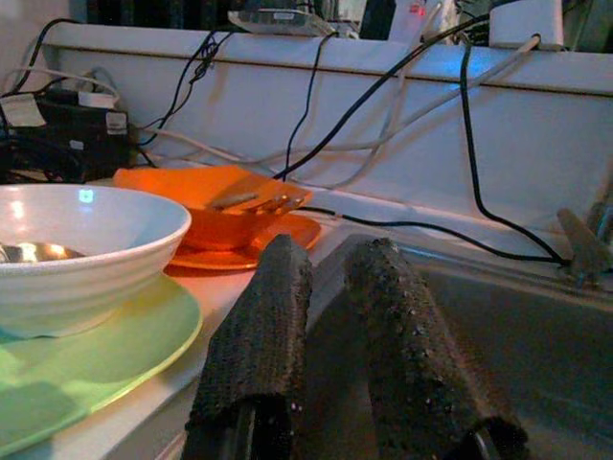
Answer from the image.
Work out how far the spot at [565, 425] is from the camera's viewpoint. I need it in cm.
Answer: Estimated at 41.6 cm.
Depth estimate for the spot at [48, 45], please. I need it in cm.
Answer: 69.4 cm, roughly.
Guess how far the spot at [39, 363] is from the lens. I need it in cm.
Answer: 20.1 cm or so.
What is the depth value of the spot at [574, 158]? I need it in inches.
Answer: About 17.1 in from the camera.
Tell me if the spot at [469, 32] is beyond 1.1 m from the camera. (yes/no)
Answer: no
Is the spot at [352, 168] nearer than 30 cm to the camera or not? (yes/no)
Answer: no
